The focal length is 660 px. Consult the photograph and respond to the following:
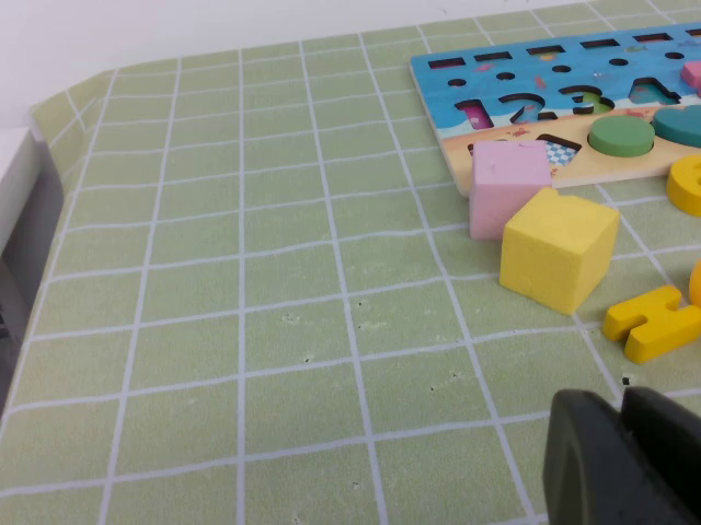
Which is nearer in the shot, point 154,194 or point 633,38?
point 154,194

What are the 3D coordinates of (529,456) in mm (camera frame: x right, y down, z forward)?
(64, 68, 244)

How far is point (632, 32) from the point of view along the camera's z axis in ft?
1.669

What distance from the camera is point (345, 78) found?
508 millimetres

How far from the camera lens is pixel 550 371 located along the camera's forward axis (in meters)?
0.273

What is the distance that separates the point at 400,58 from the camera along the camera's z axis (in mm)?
528

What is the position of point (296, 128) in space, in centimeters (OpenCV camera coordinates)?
(-3.9, -9.5, 45.1)

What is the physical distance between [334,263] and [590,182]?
0.507ft

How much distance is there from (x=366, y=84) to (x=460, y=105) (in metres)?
0.081

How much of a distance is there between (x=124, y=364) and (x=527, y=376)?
17.2 centimetres

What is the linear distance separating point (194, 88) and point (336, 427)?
1.129 feet

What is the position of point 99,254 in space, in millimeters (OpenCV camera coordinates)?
(-135, -8, 356)

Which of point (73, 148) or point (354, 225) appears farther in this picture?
point (73, 148)

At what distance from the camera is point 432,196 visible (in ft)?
1.237

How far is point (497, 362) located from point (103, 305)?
18.8 centimetres

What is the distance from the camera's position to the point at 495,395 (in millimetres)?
266

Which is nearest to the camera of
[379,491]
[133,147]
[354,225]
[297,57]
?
[379,491]

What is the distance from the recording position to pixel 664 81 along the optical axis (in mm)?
446

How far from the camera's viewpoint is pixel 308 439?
0.839ft

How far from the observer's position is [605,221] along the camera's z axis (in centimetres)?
28.8

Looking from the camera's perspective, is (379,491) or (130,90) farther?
(130,90)

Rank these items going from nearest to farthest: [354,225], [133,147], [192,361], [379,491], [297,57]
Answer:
1. [379,491]
2. [192,361]
3. [354,225]
4. [133,147]
5. [297,57]

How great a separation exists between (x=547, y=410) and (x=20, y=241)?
1.734 ft
